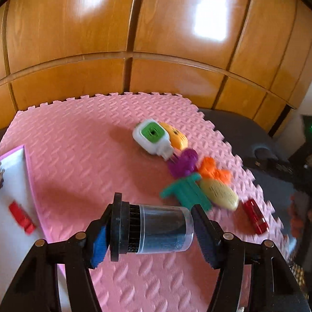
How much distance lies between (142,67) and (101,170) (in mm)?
344

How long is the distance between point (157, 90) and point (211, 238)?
49.1 cm

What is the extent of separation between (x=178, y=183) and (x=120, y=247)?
0.13 m

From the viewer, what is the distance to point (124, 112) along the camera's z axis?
0.36 metres

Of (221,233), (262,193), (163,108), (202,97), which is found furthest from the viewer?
(202,97)

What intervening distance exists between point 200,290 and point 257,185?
9.95 inches

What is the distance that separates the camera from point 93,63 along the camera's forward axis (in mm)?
334

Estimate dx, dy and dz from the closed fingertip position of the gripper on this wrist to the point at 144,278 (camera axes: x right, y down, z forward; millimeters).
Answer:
(-11, 99, 2)

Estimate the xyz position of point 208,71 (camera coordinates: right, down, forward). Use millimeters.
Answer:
(198, -321, 465)

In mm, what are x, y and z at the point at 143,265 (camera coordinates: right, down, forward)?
(-15, 131, 142)

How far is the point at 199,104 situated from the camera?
1.898 feet

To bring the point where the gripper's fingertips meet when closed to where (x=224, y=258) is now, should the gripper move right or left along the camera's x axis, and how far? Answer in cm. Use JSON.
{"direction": "right", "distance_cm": 3.6}

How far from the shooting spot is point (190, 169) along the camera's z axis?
0.780 feet

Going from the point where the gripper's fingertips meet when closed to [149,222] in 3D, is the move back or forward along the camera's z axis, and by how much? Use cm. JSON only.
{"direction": "back", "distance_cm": 3.6}

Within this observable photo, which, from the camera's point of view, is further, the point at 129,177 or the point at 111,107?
the point at 111,107

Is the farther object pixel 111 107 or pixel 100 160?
pixel 111 107

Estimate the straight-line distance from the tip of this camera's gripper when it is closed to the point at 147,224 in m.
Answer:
0.04

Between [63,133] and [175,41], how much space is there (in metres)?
0.41

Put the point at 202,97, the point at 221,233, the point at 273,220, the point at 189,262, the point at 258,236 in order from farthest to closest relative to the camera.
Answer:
the point at 202,97 > the point at 273,220 > the point at 258,236 > the point at 189,262 > the point at 221,233

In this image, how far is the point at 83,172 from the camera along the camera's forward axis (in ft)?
0.71

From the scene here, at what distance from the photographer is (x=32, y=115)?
295mm

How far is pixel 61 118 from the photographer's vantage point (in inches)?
11.82

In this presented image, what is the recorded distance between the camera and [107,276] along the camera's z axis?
0.12 meters

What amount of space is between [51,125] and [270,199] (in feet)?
1.80

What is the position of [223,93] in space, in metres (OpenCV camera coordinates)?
(0.292, -0.277, 0.557)

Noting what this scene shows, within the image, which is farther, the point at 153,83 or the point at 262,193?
the point at 153,83

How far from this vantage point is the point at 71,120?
0.990 feet
